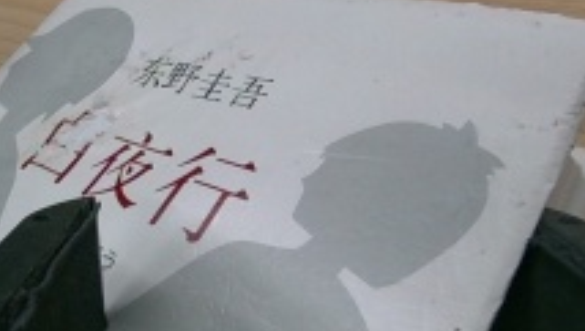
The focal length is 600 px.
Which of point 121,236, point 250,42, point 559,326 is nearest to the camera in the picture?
point 559,326

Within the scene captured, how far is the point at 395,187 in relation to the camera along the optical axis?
8.9cm

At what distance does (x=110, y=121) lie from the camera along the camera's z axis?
128 millimetres

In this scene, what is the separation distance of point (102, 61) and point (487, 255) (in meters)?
0.108

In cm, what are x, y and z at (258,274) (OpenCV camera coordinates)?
(-0.5, 1.6, 8.7)

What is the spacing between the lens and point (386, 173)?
91 mm

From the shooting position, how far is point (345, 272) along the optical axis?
0.273 feet

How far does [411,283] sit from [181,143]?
5.2 centimetres

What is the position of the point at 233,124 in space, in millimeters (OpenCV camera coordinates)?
(-11, -7, 108)

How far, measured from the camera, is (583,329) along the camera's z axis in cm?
7.2

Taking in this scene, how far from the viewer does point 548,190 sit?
0.084 metres

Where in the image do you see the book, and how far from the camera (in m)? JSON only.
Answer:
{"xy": [271, 187], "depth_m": 0.096}

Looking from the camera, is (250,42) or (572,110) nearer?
(572,110)

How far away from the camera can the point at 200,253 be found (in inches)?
3.63

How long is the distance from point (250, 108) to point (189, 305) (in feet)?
0.130

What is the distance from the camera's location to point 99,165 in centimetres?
11.8

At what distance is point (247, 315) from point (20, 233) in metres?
0.034

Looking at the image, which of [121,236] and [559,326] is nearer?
[559,326]
